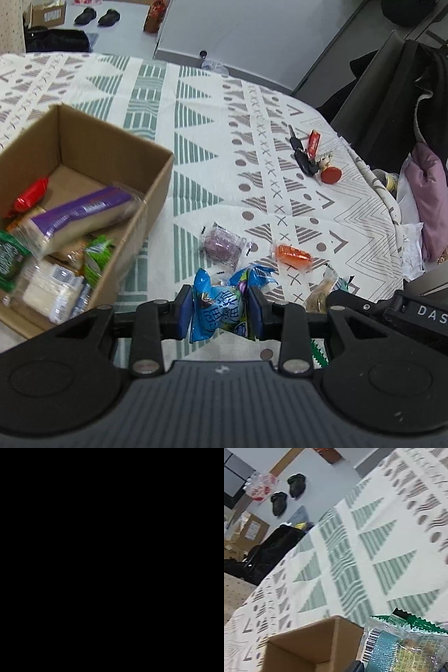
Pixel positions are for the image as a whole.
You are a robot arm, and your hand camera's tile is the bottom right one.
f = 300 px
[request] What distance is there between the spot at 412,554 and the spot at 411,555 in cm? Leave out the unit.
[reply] 0.3
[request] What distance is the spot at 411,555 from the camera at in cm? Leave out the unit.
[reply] 42.3
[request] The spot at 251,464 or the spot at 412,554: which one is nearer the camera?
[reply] spot at 412,554
